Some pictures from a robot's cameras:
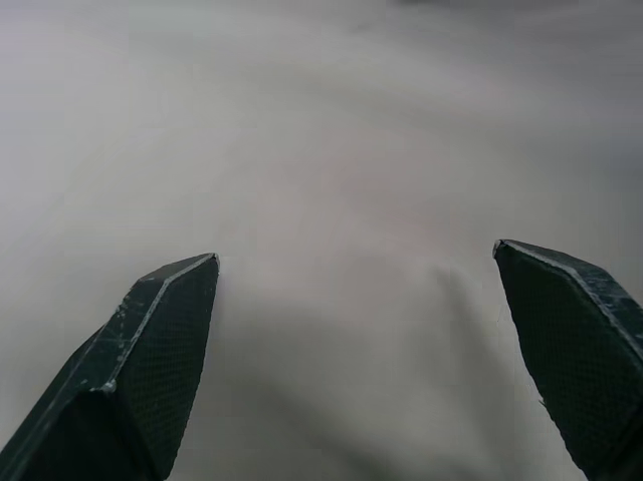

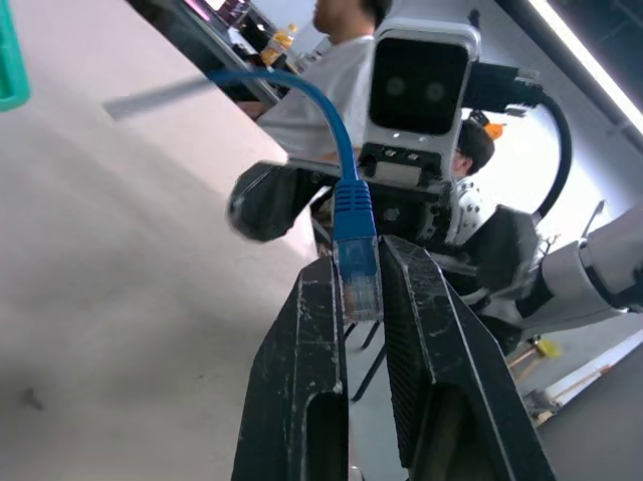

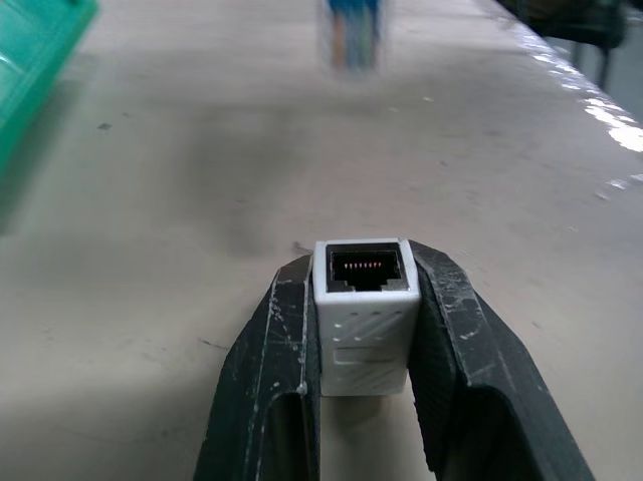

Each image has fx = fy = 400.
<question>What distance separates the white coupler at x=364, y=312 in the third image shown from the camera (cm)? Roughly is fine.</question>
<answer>roughly 7 centimeters</answer>
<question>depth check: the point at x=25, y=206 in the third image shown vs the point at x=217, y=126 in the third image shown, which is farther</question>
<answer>the point at x=217, y=126 in the third image shown</answer>
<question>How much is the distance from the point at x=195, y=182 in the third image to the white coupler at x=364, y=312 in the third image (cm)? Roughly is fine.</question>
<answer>roughly 8 centimeters</answer>
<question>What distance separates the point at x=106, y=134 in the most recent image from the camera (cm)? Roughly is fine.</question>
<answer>roughly 15 centimeters</answer>
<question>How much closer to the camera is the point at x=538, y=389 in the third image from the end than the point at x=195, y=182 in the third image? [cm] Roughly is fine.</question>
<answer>5 centimeters</answer>
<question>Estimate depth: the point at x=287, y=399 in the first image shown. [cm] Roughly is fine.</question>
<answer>roughly 9 centimeters</answer>
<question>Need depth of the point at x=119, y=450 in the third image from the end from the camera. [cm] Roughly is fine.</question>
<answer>roughly 6 centimeters</answer>
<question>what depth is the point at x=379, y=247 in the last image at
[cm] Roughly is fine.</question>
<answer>roughly 8 centimeters</answer>
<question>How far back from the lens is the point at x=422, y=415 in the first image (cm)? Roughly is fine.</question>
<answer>roughly 9 centimeters</answer>
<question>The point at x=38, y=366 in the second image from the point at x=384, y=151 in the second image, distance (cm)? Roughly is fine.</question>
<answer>roughly 17 centimeters</answer>
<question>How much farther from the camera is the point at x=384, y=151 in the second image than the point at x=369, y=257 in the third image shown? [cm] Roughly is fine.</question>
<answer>12 centimeters</answer>
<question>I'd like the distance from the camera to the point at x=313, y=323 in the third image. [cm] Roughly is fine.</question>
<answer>roughly 7 centimeters</answer>
